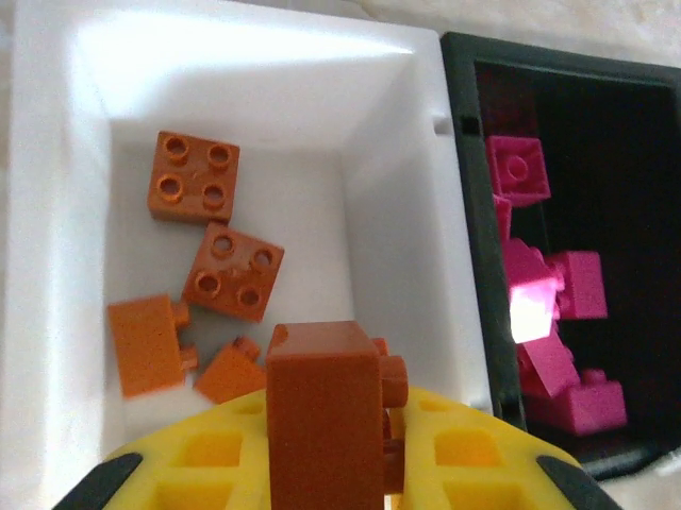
Q1. What's the z-distance of the surface at (322, 18) from the camera? Roughly is fine.
A1. 127 mm.

Q2. Measure how far the surface at (322, 18) and the surface at (328, 138) are from each other. Roughly is fine.
A2. 67 mm.

Q3. How far is the surface at (521, 480) from me, looking through this camera? Roughly is fine.
A3. 57 mm.

Q4. Is the surface at (328, 138) less than 90 mm out from the lens?
A4. No.

Q5. How far into the scene is the surface at (654, 70), counting from the camera? Roughly is fine.
A5. 171 mm.

Q6. How far away does the surface at (239, 101) sit from the point where this was shot? Roughly is fine.
A6. 155 mm.

Q7. Range to the surface at (188, 134)? Roughly is fine.
A7. 176 mm.

